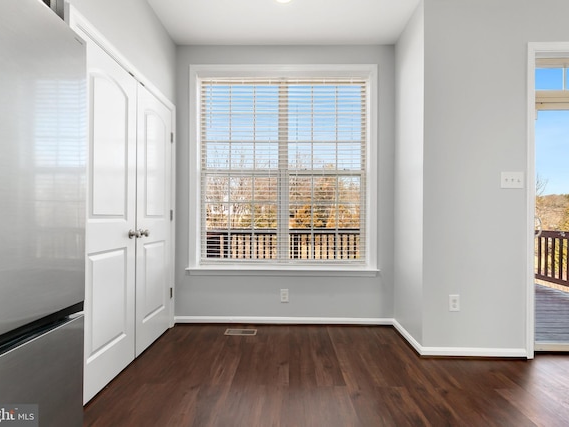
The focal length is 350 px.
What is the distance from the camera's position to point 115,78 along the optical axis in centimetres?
218

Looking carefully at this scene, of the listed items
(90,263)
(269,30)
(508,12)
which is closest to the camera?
(90,263)

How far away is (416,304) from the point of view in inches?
107

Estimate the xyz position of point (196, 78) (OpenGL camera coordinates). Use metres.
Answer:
(-0.85, 1.30, -3.39)

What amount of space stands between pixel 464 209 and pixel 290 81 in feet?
6.47

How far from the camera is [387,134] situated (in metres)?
3.31

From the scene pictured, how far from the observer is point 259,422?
175cm

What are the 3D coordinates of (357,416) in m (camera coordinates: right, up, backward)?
(0.38, -1.04, -1.80)

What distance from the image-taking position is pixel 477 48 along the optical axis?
2562 mm

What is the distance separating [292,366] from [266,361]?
0.20 metres

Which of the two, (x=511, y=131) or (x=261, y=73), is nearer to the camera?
(x=511, y=131)

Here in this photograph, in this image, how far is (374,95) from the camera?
331cm

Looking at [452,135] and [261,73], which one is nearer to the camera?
[452,135]

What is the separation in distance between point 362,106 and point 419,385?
96.2 inches

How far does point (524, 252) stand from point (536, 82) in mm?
1306

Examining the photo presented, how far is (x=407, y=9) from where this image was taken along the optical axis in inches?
108

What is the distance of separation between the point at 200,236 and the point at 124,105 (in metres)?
1.50

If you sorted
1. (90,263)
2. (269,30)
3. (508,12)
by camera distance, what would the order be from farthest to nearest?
(269,30) > (508,12) > (90,263)

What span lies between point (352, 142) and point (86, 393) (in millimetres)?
2820

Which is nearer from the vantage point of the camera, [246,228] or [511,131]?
[511,131]

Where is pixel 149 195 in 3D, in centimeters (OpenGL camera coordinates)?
(-104, 14, -273)

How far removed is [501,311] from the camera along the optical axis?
101 inches

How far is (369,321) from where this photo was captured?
10.8 feet
